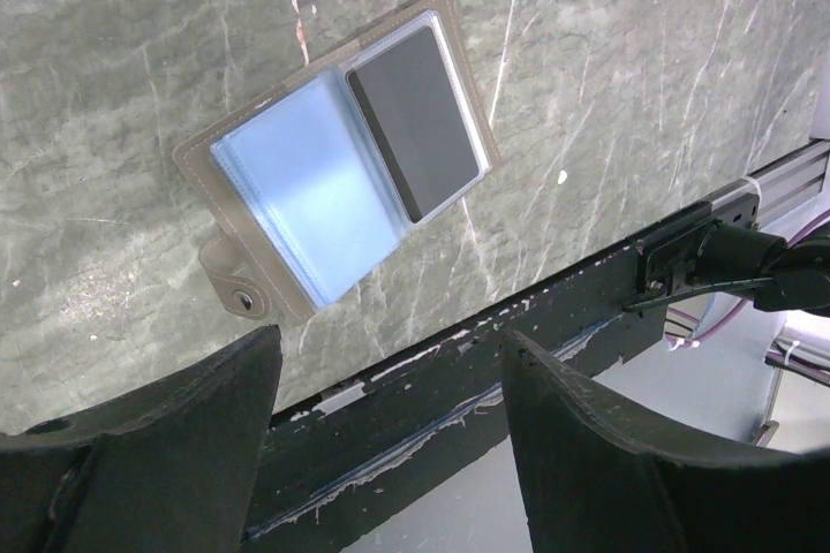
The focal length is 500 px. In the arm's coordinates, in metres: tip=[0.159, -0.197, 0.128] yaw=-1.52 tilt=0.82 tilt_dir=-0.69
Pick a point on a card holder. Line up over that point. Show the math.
Card holder: at (340, 160)
Where the gripper would land: (260, 255)
Offset right in the image ~ 0.039 m
Offset up in the image ~ 0.042 m
Image right, in the arm's axes = (cos(yaw), sin(yaw)) = (cos(-1.52), sin(-1.52)) = (0.051, -0.999)
Image up, in the arm's axes = (-sin(yaw), cos(yaw)) = (0.999, 0.051)
Move = offset right * image right + offset up * image up = 0.039 * (0.051, -0.999) + 0.042 * (0.999, 0.051) = (0.044, -0.037) m
New position = tip + move = (0.159, -0.197) + (0.044, -0.037) = (0.203, -0.234) m
Length of the move = sqrt(0.044**2 + (-0.037)**2) = 0.057 m
Lined up before the move (within 0.02 m)? 0.057 >= 0.02, so no
